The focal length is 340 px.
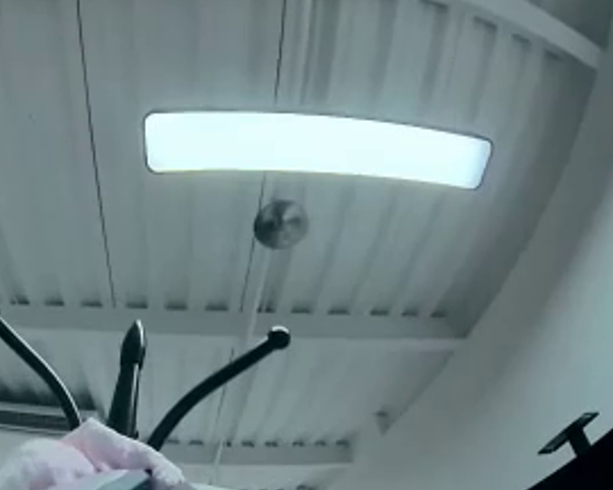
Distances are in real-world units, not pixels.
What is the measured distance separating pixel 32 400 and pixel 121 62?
8.574 ft

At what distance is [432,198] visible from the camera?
1.82 m

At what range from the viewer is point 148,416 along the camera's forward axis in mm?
2334

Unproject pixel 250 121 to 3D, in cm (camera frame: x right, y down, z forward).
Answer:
(-14.0, -35.5, 97.9)

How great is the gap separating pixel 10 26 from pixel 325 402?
3.04 meters

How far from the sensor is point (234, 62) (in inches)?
49.35

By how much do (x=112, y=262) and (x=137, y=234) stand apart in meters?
0.22

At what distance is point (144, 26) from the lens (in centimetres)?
107.9

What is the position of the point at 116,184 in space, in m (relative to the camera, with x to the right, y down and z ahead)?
(-0.799, -0.295, 1.345)

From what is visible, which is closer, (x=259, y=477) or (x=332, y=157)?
(x=332, y=157)

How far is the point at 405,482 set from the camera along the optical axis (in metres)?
2.40

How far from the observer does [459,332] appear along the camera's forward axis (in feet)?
7.46

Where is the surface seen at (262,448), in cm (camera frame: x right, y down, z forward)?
(-29.7, 191.1, 293.8)

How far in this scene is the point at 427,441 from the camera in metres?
2.33

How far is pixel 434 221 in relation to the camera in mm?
1897

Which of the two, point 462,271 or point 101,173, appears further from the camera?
point 462,271

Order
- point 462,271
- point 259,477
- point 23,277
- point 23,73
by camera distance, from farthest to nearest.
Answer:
point 259,477
point 462,271
point 23,277
point 23,73

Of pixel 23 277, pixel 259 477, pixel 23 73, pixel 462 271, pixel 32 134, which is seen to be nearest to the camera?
pixel 23 73

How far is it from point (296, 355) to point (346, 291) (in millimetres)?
574

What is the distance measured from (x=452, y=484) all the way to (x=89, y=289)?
8.415 feet

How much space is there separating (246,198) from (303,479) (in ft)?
11.65

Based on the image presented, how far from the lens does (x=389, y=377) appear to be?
8.612 feet
